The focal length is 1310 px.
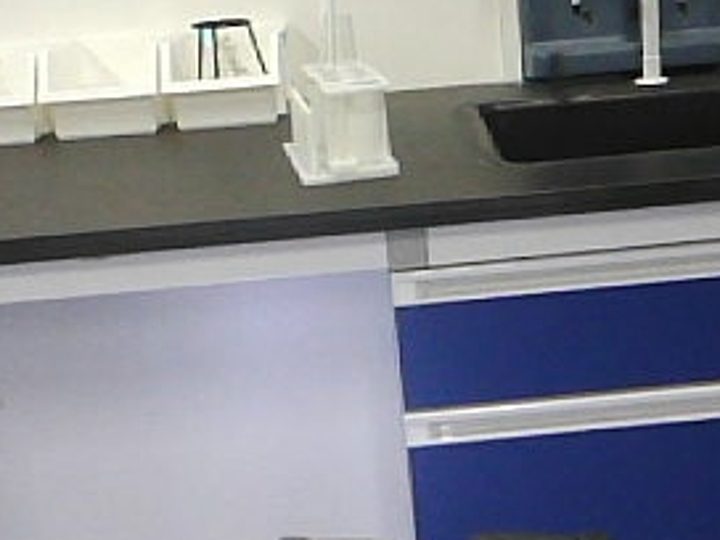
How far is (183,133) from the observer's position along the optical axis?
1.695 meters

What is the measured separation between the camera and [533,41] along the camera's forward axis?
1855mm

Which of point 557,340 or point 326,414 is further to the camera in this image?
point 326,414

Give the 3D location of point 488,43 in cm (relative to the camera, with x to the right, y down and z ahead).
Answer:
(18.6, -32.8, 189.1)

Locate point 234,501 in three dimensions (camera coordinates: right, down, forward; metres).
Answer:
(-0.159, 0.295, 1.679)

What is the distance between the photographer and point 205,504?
1.681 m

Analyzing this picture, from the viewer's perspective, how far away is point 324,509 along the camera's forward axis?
1.681 metres

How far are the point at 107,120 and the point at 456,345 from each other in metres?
0.681

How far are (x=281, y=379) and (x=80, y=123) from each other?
0.427 m

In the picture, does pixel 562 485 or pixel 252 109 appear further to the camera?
pixel 252 109

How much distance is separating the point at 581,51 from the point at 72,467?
0.868m

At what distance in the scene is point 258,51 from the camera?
1.802 m

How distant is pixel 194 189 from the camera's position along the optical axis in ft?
4.386

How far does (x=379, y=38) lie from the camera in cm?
189.2

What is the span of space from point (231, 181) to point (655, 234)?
43.9 centimetres

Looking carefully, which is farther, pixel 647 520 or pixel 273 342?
pixel 273 342

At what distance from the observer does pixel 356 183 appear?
1.294 m
